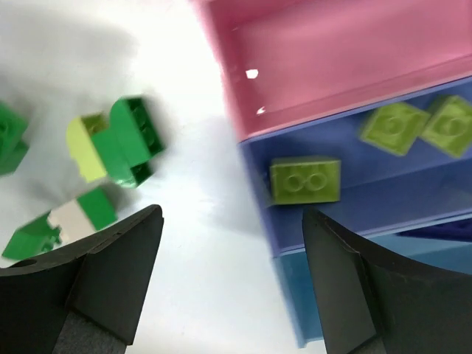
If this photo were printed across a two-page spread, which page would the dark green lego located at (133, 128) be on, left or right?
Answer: left
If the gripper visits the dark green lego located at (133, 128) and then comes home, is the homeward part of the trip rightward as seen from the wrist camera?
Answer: yes
